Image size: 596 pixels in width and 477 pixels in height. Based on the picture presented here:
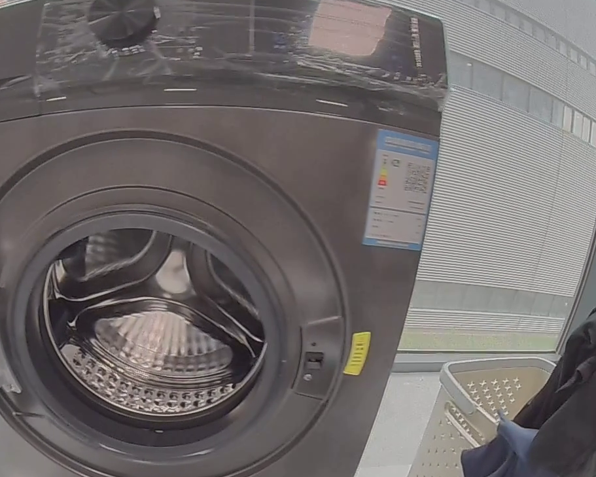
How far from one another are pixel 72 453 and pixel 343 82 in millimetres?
545

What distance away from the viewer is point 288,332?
1.168ft

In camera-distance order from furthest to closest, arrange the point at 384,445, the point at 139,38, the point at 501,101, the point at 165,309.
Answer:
the point at 501,101 > the point at 384,445 > the point at 165,309 > the point at 139,38

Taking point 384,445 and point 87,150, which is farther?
point 384,445

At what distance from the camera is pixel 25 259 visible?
0.926 feet

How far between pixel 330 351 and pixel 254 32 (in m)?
0.321

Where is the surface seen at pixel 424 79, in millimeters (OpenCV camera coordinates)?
(119, -150, 316)

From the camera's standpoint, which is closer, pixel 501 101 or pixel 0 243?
pixel 0 243

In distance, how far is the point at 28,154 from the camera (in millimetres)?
263

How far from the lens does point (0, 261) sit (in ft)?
0.909

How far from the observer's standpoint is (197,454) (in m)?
0.360

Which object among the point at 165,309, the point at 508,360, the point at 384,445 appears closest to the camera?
the point at 165,309

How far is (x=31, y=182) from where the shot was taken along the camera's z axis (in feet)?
0.891

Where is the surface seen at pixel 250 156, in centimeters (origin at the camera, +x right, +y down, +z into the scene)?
(-4.0, -7.4, 30.8)

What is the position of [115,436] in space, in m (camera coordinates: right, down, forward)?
(-0.234, 0.251, 0.347)

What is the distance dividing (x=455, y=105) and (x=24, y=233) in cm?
131.7

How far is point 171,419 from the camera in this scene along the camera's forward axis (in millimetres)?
412

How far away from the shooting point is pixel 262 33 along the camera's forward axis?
11.20 inches

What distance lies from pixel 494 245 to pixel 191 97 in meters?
1.397

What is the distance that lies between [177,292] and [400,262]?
0.409 meters

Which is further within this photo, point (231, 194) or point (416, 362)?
point (416, 362)

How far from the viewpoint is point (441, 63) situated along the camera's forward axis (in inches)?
12.64

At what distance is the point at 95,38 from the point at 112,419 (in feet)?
1.505
